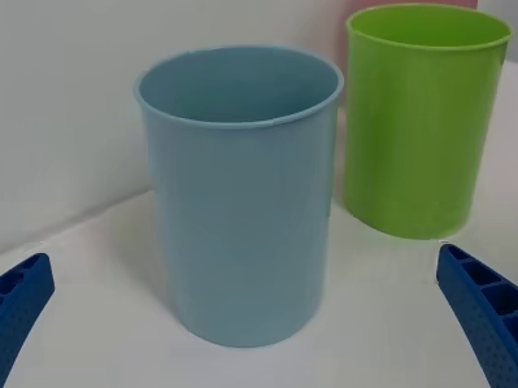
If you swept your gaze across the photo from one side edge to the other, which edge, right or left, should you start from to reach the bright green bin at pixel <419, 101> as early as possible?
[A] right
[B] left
[A] right
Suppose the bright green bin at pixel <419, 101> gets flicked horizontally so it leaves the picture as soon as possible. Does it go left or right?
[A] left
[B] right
[B] right
